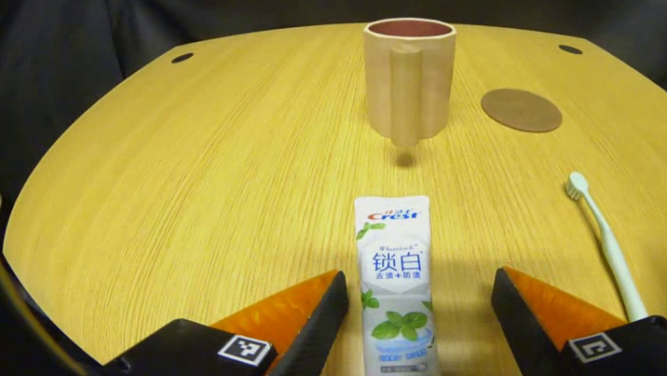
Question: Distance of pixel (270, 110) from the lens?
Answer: Close to 12 in.

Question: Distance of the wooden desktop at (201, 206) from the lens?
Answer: Close to 9 in.

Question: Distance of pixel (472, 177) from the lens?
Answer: Close to 8 in.

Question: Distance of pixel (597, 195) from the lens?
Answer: Close to 6 in.

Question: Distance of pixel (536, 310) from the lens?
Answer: Close to 4 in.

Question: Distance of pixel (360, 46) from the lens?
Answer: Close to 18 in.

